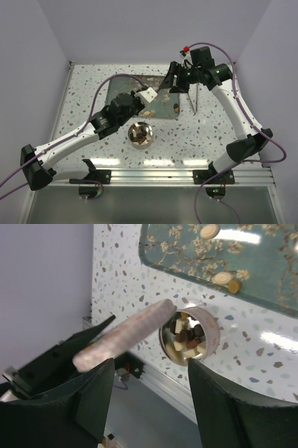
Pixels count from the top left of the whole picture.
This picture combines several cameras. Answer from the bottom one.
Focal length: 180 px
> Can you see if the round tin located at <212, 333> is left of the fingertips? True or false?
false
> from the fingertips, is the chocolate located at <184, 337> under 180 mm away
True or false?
false
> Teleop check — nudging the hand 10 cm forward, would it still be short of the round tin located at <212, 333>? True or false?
true
